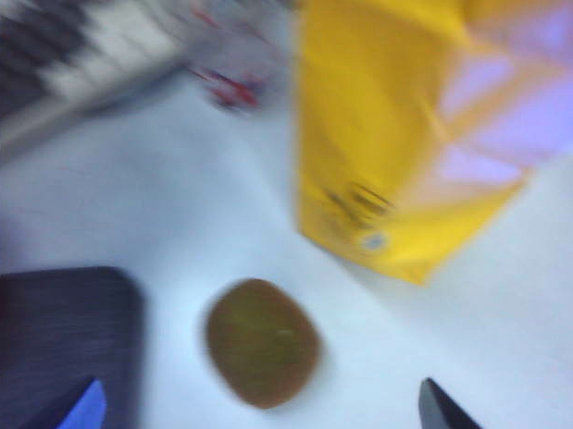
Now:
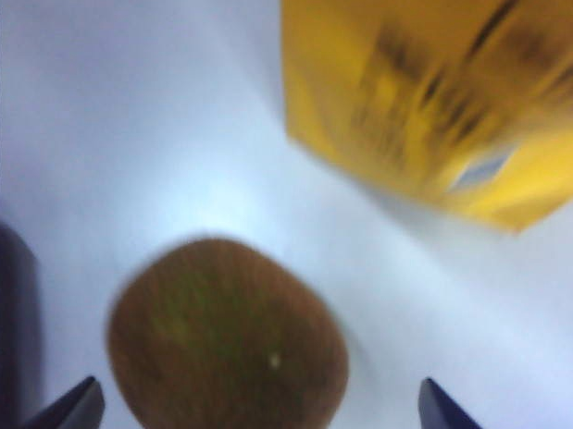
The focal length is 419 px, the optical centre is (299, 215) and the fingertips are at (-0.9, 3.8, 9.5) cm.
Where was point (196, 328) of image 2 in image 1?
[248, 316]
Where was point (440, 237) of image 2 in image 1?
[380, 288]
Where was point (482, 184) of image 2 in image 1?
[380, 249]
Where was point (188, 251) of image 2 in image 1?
[244, 284]
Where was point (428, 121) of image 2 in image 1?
[346, 219]
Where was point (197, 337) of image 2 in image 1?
[248, 320]
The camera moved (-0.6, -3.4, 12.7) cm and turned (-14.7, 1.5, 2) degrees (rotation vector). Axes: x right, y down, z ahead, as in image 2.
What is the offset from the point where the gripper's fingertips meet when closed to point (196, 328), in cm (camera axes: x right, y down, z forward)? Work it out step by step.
Match in image 1: (248, 316)
Lens distortion: small
Without the rotation = (248, 316) rotated by (14.7, -1.5, -2) degrees = (240, 209)
Shift in y = 209 - 328 = -119 px
Pixels from centre = 209 - 215 = -6 px
Depth = (focal length * move down - pixels from centre * move ahead) / shift = (419 * (-3.4) - (-6) * 12.7) / (-119) = (-1424.6 - (-76.2)) / (-119) = -1348.4 / (-119) = 11.3 cm
Right of the camera = (x - centre x) * depth / focal length = (196 - 299) * 11.3 / 419 = -2.8 cm
Down from the camera = (y - centre y) * depth / focal length = (328 - 215) * 11.3 / 419 = 3.0 cm
Offset = (right, down, depth) - fingertips = (-2.8, 3.0, 11.3) - (-0.9, 3.8, 9.5) = (-1.9, -0.8, 1.8) cm
Between the fingers? no
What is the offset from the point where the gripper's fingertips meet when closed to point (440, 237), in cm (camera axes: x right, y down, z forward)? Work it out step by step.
Match in image 1: (380, 288)
Lens distortion: small
Without the rotation = (380, 288) rotated by (14.7, -1.5, -2) degrees = (368, 177)
Shift in x = 368 - 440 = -72 px
Pixels from centre = 368 - 299 = 69 px
Depth = (focal length * move right - pixels from centre * move ahead) / shift = (419 * (-0.6) - 69 * 12.7) / (-72) = (-251.4 - 876.3) / (-72) = -1127.7 / (-72) = 15.7 cm
Right of the camera = (x - centre x) * depth / focal length = (440 - 299) * 15.7 / 419 = 5.3 cm
Down from the camera = (y - centre y) * depth / focal length = (237 - 215) * 15.7 / 419 = 0.8 cm
Offset = (right, down, depth) - fingertips = (5.3, 0.8, 15.7) - (-0.9, 3.8, 9.5) = (6.2, -3.0, 6.2) cm
Between the fingers? no
